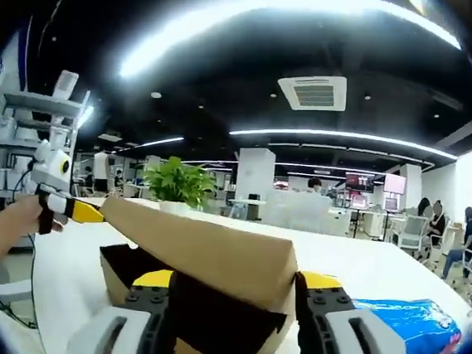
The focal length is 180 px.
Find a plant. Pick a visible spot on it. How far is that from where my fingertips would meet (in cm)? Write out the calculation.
Where the fingertips would meet: at (245, 266), depth ≈ 12.8 cm
Plant: at (173, 181), depth ≈ 72.3 cm
Forward = object depth - fingertip depth = 72.3 - 12.8 = 59.5 cm
Right of the fingertips ≈ -25.9 cm
Down from the fingertips ≈ -11.5 cm
Straight-line distance = √(forward² + right² + down²) = √(59.5² + (-25.9)² + (-11.5)²) = 65.9 cm
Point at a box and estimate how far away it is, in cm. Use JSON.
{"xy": [236, 269], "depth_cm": 6.2}
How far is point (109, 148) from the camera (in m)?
4.92
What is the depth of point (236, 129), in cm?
415.1
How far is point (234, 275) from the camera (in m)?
0.06
